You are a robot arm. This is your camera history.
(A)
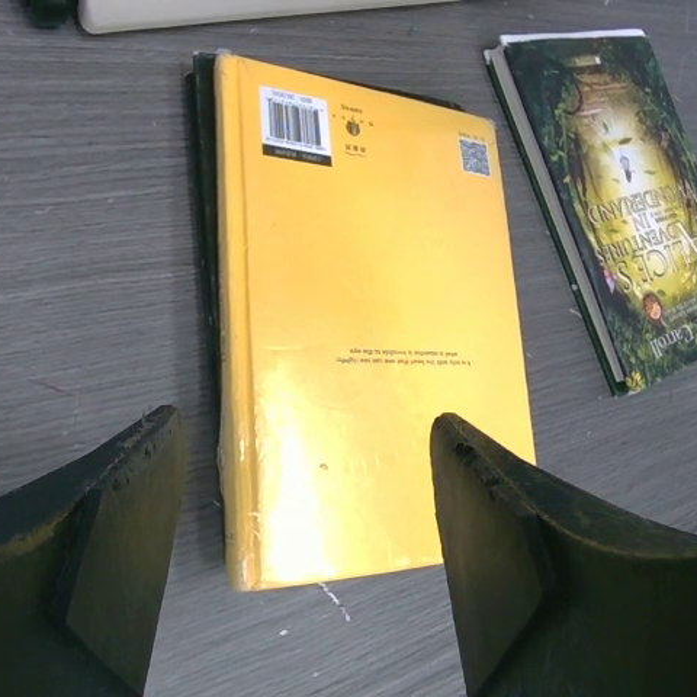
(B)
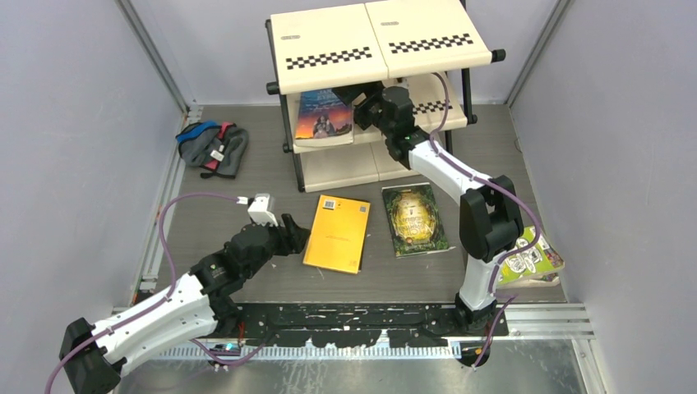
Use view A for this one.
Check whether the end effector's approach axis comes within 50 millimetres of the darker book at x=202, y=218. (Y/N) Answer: N.
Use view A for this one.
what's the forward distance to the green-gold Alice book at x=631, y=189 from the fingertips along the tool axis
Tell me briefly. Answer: 247 millimetres ahead.
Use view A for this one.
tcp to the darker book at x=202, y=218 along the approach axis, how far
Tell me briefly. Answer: About 138 millimetres.
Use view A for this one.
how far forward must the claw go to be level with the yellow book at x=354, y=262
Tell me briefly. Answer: Approximately 119 millimetres.
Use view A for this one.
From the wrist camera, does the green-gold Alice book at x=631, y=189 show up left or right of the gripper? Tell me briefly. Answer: Easy: right.
